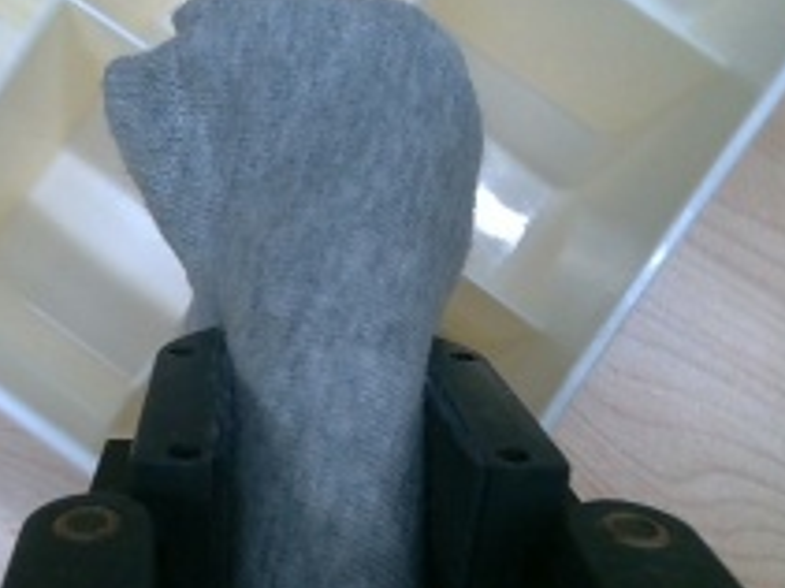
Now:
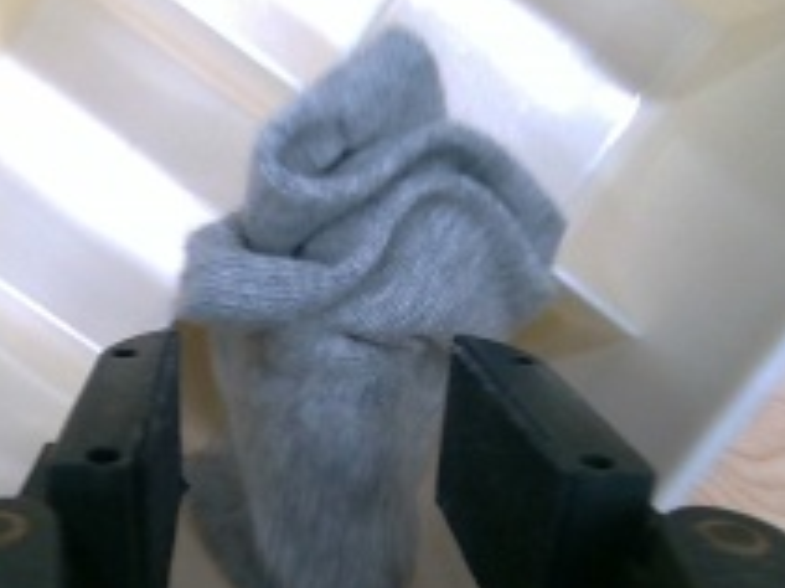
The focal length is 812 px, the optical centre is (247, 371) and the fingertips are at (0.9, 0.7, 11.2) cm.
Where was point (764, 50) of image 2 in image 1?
[632, 145]
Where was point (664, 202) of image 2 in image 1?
[567, 249]
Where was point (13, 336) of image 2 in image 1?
[60, 360]
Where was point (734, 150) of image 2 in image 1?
[613, 210]
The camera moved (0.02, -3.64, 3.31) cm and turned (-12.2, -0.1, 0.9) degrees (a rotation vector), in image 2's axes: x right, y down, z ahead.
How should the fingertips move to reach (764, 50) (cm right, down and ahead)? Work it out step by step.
In image 1: (632, 145)
Lens distortion: small
Corrected for the turn = (632, 145) rotated by (12.2, 0.1, -0.9) degrees = (663, -63)
Parallax in y = -63 - 50 = -113 px
Pixels from centre = -63 - 371 = -434 px
Depth = (focal length * move down - pixels from centre * move ahead) / parallax = (812 * (-3.64) - (-434) * 3.31) / (-113) = (-2955.68 - (-1436.54)) / (-113) = -1519.14 / (-113) = 13.4 cm
Right of the camera = (x - centre x) * depth / focal length = (764 - 247) * 13.4 / 812 = 8.5 cm
Down from the camera = (y - centre y) * depth / focal length = (50 - 371) * 13.4 / 812 = -5.3 cm
From the fingertips = (right, down, depth) - fingertips = (8.5, -5.3, 13.4) - (0.9, 0.7, 11.2) = (7.6, -6.0, 2.2) cm
Between the fingers? no
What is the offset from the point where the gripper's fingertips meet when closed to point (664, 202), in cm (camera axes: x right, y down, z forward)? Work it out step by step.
In image 1: (567, 249)
Lens distortion: small
Corrected for the turn = (567, 249) rotated by (12.2, 0.1, -0.9) degrees = (584, 58)
Parallax in y = 58 - 202 = -144 px
Pixels from centre = 58 - 371 = -313 px
Depth = (focal length * move down - pixels from centre * move ahead) / parallax = (812 * (-3.64) - (-313) * 3.31) / (-144) = (-2955.68 - (-1036.03)) / (-144) = -1919.65 / (-144) = 13.3 cm
Right of the camera = (x - centre x) * depth / focal length = (664 - 247) * 13.3 / 812 = 6.8 cm
Down from the camera = (y - centre y) * depth / focal length = (202 - 371) * 13.3 / 812 = -2.8 cm
From the fingertips = (right, down, depth) - fingertips = (6.8, -2.8, 13.3) - (0.9, 0.7, 11.2) = (5.9, -3.5, 2.1) cm
Between the fingers? no
